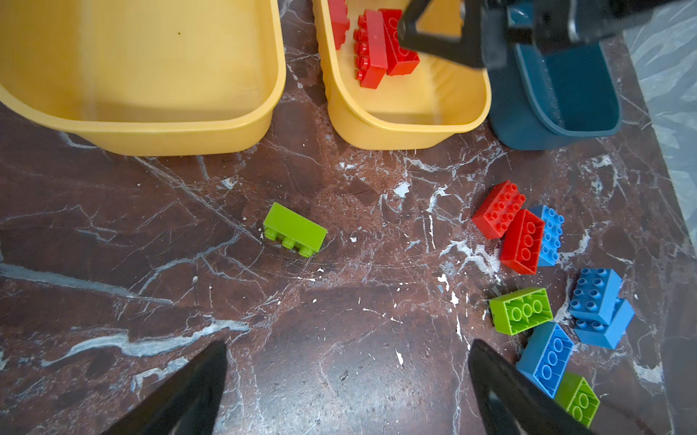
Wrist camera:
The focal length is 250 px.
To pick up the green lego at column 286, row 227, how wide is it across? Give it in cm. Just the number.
2.7
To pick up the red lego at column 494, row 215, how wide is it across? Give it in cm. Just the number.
3.7
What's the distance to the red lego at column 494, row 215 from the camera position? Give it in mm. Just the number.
276
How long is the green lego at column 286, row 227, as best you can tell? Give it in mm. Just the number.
48
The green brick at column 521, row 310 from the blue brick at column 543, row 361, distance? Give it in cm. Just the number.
5.6
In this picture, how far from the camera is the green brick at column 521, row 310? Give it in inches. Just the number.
10.3
